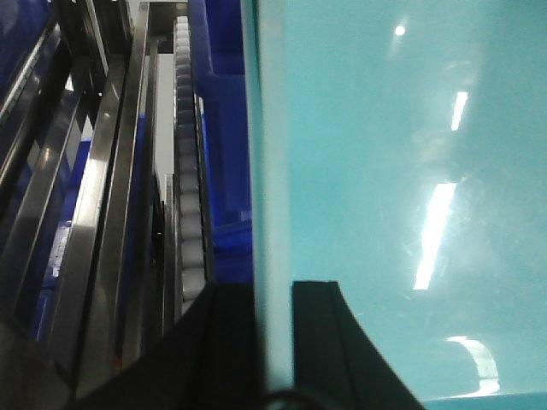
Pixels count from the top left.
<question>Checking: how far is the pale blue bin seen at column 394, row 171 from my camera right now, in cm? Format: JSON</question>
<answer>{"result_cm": 20.9}</answer>
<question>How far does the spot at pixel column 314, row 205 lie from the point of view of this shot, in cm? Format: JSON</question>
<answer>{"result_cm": 20.8}</answer>
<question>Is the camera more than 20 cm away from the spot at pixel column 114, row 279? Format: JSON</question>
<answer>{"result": true}</answer>
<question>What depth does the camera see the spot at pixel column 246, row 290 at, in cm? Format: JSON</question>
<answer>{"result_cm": 9.9}</answer>
